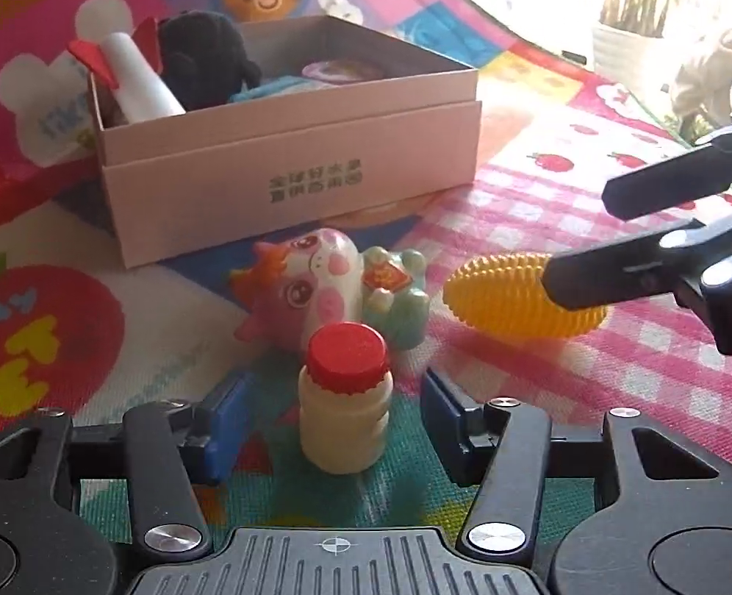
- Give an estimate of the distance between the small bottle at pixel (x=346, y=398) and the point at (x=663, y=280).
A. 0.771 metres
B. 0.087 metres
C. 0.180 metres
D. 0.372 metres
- B.
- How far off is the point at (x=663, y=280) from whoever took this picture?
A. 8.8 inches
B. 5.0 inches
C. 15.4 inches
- B.
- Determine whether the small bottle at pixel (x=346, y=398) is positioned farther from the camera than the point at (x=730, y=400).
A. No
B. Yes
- A.
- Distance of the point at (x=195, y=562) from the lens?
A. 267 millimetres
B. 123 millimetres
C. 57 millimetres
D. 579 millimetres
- C.
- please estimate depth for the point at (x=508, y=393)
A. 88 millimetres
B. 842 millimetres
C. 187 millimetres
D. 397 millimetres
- C.
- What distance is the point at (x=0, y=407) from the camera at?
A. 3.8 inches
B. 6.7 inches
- B.
